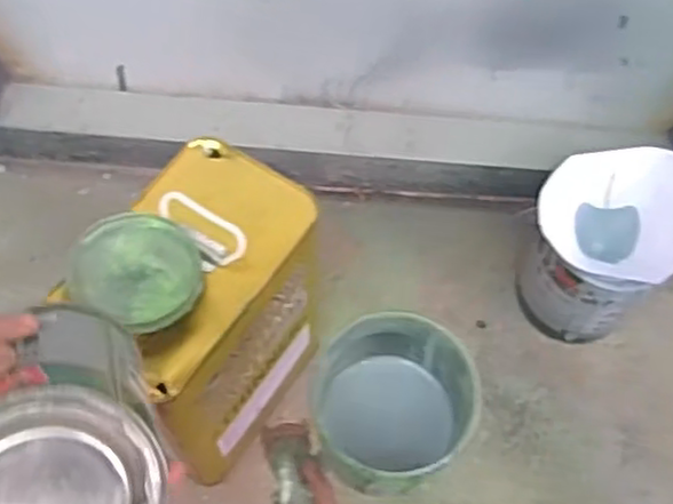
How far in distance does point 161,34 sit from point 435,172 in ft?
0.866

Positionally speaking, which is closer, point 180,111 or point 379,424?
point 379,424

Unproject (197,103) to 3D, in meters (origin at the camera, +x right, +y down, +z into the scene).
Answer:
(-0.127, -0.136, 0.716)

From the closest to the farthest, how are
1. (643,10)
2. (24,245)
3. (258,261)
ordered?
1. (258,261)
2. (643,10)
3. (24,245)

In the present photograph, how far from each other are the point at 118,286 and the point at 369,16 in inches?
12.43

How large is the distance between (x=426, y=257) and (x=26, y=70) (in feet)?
1.315

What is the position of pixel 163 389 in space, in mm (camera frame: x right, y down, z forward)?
(-99, 78, 452)

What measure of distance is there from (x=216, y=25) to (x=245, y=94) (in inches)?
2.55

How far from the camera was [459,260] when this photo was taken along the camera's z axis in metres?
0.761

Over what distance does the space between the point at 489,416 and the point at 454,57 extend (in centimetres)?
32.0

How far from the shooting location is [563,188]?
2.082ft

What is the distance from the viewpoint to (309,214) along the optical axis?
0.515 meters

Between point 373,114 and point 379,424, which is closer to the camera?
point 379,424

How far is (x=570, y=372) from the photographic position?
732 millimetres

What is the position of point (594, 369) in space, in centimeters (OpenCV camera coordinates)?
(24.4, 11.1, 73.3)

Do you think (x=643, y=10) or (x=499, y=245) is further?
(x=499, y=245)

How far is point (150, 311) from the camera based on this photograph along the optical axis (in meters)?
0.473

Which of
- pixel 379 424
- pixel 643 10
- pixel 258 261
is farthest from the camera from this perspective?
pixel 643 10

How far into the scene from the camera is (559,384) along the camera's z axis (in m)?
0.724

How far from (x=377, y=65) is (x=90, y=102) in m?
0.255

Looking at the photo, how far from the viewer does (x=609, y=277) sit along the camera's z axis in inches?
24.72

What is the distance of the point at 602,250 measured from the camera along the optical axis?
2.253 feet

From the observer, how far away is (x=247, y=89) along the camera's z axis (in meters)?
0.696
